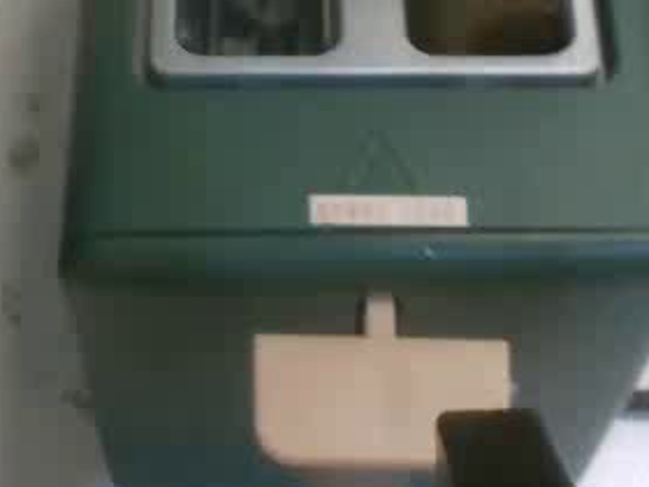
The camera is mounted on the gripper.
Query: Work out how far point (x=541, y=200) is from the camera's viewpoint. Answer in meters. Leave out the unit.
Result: 0.275
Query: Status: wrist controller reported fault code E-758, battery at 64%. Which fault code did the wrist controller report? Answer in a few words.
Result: E-758
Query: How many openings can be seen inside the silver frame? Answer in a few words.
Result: Two openings
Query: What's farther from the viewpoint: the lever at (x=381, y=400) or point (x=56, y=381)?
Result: point (x=56, y=381)
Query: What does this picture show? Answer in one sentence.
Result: A blurry close-up of a dark green toaster with a silver-framed top, a small pale label and a wide cream-coloured lever, with a black object at the bottom edge.
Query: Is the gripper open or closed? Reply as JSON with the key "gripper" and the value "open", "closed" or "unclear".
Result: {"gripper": "unclear"}
